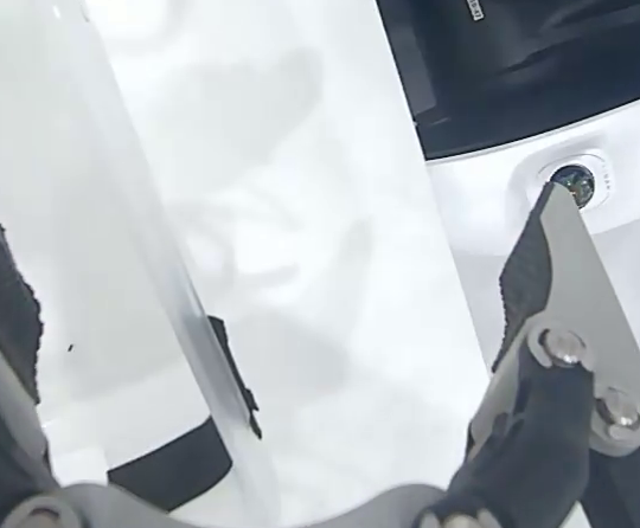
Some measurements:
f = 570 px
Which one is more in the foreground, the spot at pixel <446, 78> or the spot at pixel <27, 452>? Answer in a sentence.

The spot at pixel <27, 452> is nearer.

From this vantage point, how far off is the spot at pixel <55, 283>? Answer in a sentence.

The depth is 21.6 centimeters.

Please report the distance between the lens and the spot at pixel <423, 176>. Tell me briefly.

Depth: 24.4 centimeters.

